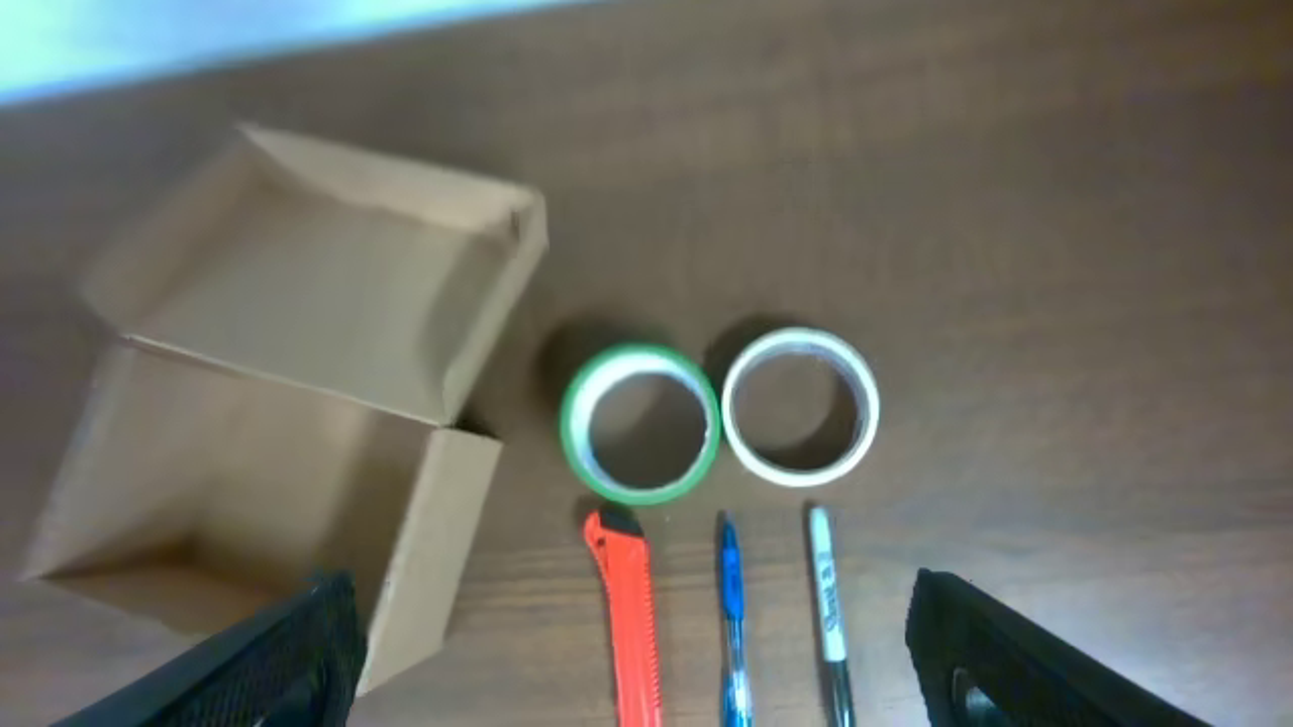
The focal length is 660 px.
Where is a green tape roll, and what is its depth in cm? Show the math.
Position in the image: (627, 362)
Endpoints: (640, 344), (640, 503)
Apparent span = 503 - 344 = 159 px
Actual span ≈ 8.9 cm
Depth = focal length × actual span / apparent span = 660 × 8.9 / 159 = 36.9 cm
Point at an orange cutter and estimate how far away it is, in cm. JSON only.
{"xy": [613, 532], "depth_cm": 39.1}
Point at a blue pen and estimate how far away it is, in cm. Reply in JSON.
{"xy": [730, 558], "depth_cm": 38.7}
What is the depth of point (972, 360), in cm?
40.0
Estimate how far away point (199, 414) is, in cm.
41.3
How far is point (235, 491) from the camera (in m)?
0.433
